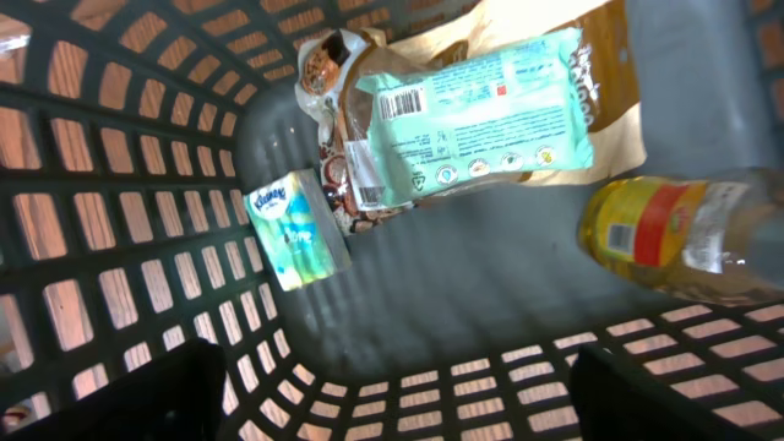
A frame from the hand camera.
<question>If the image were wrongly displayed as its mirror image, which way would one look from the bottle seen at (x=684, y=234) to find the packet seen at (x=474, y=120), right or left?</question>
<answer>right</answer>
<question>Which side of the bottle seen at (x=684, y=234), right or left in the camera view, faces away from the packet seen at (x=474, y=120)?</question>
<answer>right</answer>
